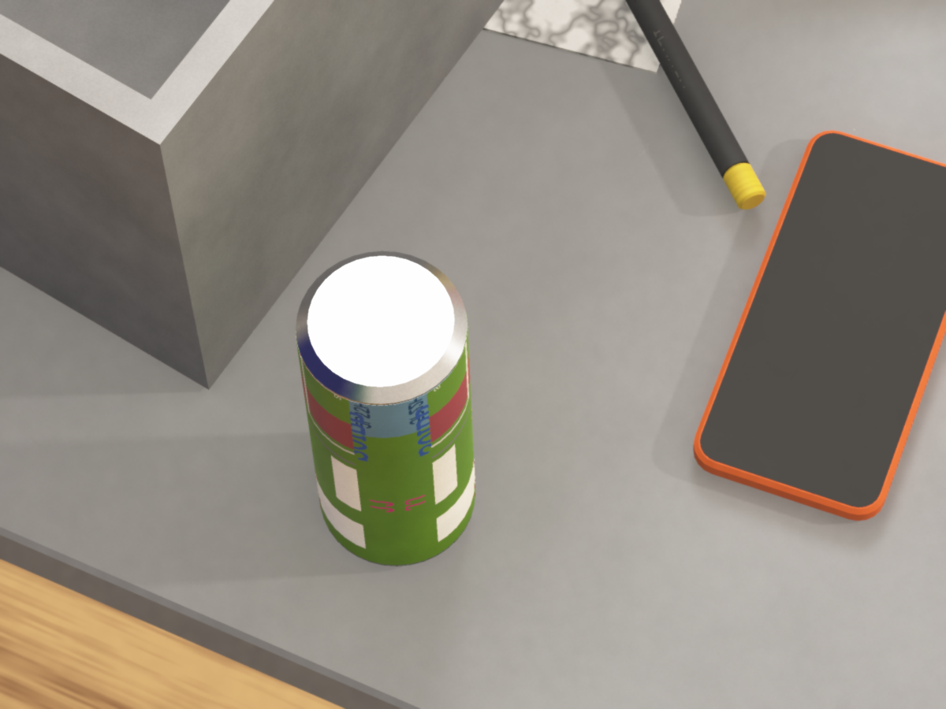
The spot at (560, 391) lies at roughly 4.0 feet from the camera.
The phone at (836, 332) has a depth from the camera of 4.0 feet.
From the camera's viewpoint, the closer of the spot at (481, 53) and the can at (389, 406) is the can at (389, 406).
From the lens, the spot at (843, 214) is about 4.0 feet away.
